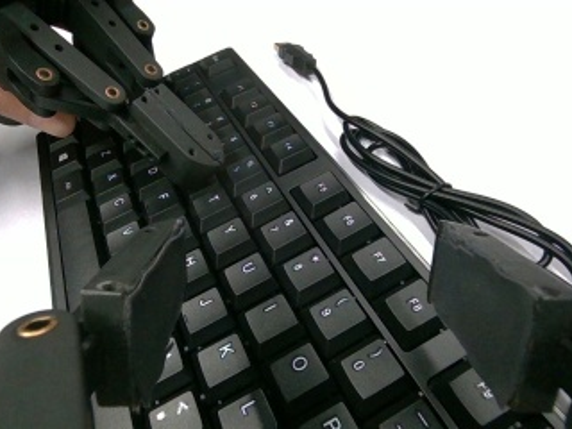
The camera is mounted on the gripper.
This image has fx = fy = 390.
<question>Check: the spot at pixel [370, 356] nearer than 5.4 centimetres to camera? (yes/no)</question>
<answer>No.</answer>
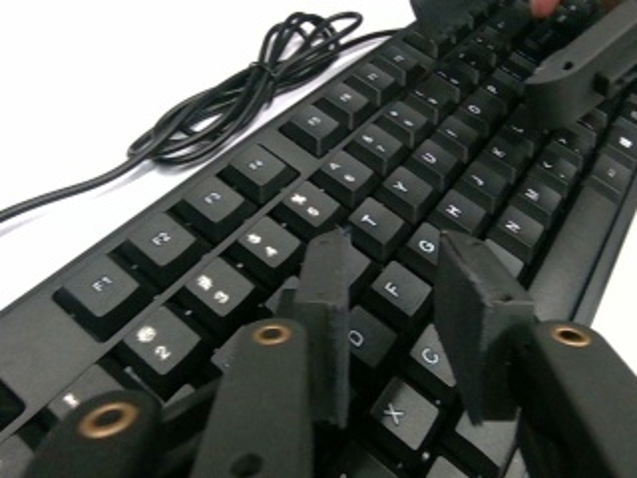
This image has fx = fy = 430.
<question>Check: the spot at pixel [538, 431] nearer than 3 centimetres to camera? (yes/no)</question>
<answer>No.</answer>
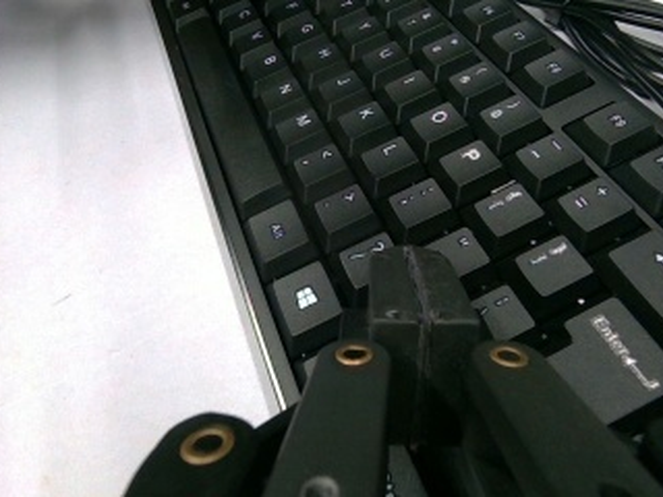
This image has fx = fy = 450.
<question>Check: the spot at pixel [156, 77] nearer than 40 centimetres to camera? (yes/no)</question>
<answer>Yes.</answer>
